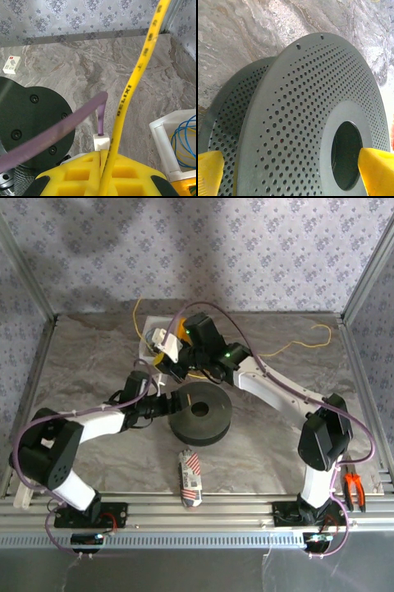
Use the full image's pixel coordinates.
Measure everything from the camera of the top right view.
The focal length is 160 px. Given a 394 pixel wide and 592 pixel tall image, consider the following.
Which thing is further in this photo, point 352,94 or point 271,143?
point 352,94

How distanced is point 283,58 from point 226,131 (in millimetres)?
78

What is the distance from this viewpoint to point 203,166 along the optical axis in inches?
2.84

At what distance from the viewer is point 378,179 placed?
0.249 ft

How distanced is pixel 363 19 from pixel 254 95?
0.390m

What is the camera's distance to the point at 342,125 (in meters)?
0.153

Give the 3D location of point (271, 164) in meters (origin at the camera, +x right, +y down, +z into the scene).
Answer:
(-0.012, 0.031, 0.075)

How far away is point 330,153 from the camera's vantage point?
0.112 metres

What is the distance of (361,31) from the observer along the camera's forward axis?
361 millimetres

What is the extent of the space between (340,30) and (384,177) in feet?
0.878

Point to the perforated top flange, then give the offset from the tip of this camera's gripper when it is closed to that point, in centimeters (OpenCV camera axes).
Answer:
(301, 122), offset (0.7, -2.1, 0.2)

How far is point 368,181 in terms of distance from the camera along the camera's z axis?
0.278 ft

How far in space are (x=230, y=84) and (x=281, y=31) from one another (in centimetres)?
9.2

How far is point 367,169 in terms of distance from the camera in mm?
86

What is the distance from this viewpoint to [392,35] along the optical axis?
1.814ft

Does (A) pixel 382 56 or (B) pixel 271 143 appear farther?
(A) pixel 382 56

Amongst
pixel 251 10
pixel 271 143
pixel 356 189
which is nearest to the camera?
pixel 271 143

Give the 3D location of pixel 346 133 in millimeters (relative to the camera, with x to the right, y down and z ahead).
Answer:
(49, 34, 159)
